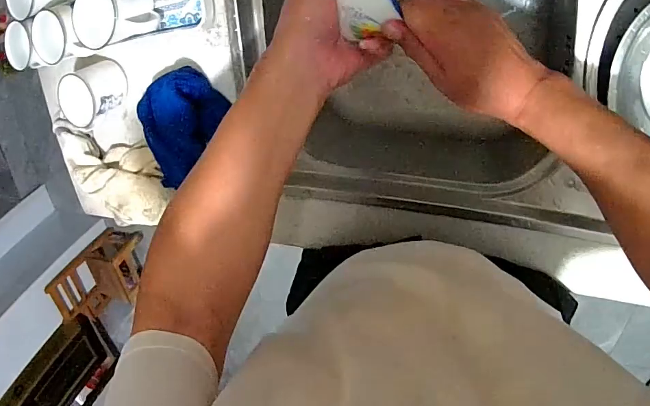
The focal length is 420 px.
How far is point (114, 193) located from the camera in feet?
1.944

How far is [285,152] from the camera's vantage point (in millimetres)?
333

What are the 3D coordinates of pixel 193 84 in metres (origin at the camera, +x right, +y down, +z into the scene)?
(-0.162, -0.149, 0.489)

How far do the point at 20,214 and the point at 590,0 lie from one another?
8.457 feet

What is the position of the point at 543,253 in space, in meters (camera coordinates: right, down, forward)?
(0.263, 0.054, 0.459)

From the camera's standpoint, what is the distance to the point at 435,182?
1.618 feet

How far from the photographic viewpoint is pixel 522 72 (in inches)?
11.28

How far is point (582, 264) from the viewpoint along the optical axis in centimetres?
45.0

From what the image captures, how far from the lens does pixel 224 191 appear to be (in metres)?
0.303

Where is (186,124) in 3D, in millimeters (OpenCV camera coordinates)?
(-168, -99, 492)

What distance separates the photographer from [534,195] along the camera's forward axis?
17.29 inches

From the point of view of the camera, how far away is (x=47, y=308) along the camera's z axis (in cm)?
166.2

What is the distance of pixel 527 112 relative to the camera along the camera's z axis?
11.43 inches
